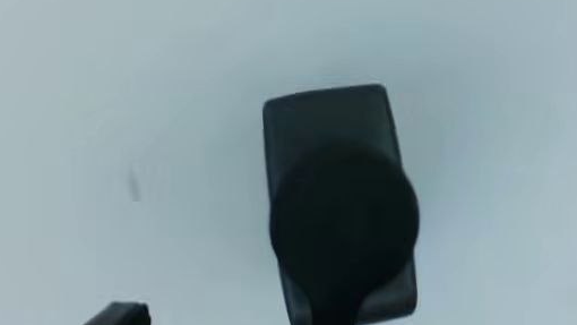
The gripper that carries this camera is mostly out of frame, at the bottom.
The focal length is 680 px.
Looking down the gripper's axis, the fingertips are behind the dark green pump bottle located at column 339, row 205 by 1in.
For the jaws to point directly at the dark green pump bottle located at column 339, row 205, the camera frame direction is up.
